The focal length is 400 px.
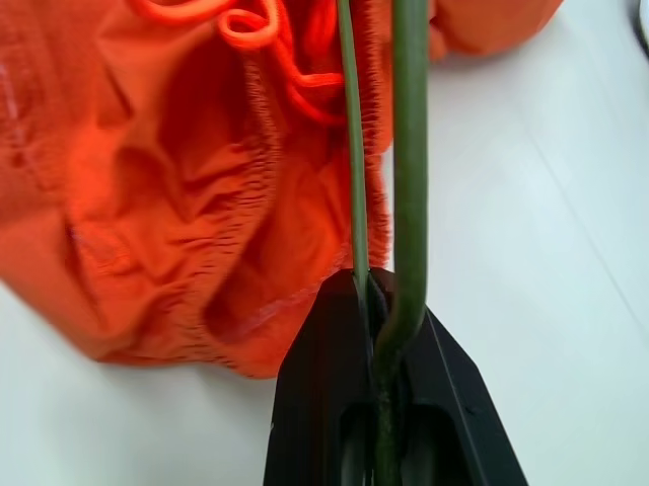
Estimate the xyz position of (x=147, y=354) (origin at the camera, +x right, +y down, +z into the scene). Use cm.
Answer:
(-5.3, 3.4, 12.2)

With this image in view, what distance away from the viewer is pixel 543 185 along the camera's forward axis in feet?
0.875

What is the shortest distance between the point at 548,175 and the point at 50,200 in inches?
11.33

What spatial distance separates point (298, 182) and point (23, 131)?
96mm

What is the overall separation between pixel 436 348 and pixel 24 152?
0.144 m

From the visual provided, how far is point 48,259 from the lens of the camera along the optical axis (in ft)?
0.398

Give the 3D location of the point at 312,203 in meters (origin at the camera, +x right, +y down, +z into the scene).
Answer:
(-0.002, -0.015, 0.144)

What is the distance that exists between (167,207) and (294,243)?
4.5 cm

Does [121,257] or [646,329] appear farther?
[646,329]

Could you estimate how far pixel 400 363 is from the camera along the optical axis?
0.065 meters

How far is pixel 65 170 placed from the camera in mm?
129

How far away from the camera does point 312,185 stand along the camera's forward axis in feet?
0.468

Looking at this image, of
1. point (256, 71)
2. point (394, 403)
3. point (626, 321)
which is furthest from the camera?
point (626, 321)

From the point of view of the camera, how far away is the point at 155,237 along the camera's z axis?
0.130 m

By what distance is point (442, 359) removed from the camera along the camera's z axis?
0.065 metres

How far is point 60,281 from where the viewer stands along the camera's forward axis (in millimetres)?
121

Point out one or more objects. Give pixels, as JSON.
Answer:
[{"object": "wire hanger", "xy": [406, 182]}]

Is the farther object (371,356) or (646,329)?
(646,329)
